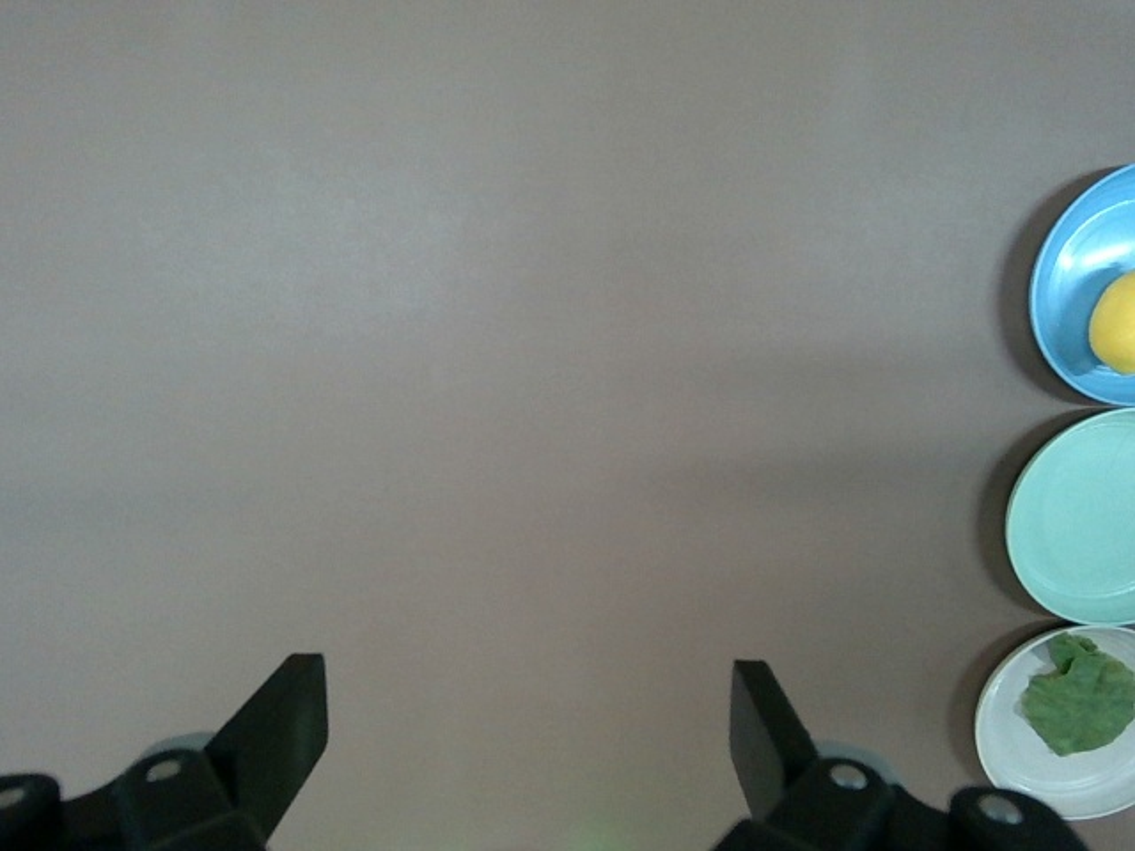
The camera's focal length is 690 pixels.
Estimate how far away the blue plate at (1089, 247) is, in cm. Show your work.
True size ~ 16.0 cm
Edge pixels: (1082, 195), (1082, 392)
Size in the image = 392 - 195 = 197 px
Depth = focal length * true size / size in the image = 690 * 16.0 / 197 = 56.0 cm
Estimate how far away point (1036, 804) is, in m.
0.096
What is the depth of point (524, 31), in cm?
54.0
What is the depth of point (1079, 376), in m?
0.575
